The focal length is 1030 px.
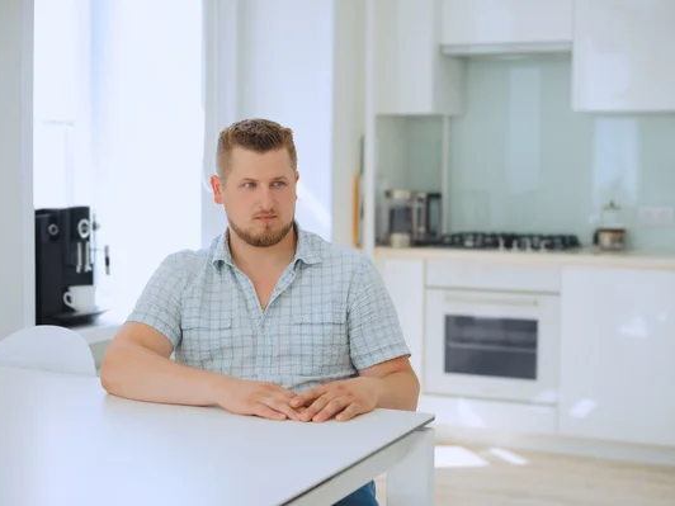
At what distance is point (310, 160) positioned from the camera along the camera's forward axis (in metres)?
4.30

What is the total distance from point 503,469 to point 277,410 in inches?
99.2

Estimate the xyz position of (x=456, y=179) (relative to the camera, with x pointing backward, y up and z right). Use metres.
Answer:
(-5.08, 0.36, 0.58)

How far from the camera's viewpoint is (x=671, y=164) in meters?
4.70

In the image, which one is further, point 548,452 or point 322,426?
point 548,452

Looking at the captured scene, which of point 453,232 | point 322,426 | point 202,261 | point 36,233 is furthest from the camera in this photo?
point 453,232

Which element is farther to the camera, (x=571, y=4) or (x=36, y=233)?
(x=571, y=4)

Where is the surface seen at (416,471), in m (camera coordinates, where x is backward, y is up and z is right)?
(-1.74, -0.37, 0.13)

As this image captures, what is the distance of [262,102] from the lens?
14.3 ft

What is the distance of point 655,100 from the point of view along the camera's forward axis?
429cm

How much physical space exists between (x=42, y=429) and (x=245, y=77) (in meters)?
2.85

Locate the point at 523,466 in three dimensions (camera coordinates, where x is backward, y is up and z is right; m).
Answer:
(-4.17, -0.86, 0.75)

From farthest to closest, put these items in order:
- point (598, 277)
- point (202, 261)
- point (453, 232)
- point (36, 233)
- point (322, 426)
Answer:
point (453, 232), point (598, 277), point (36, 233), point (202, 261), point (322, 426)

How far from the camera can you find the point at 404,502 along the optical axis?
5.71 feet

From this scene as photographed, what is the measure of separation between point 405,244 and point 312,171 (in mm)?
605

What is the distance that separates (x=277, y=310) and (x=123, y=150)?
6.11ft

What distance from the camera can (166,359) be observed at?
1992 mm

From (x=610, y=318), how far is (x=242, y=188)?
2488 mm

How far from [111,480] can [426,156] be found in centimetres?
384

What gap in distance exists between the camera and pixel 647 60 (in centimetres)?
427

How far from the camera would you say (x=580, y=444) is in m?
4.37

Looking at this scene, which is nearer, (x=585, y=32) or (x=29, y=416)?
(x=29, y=416)

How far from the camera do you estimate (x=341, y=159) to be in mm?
4391
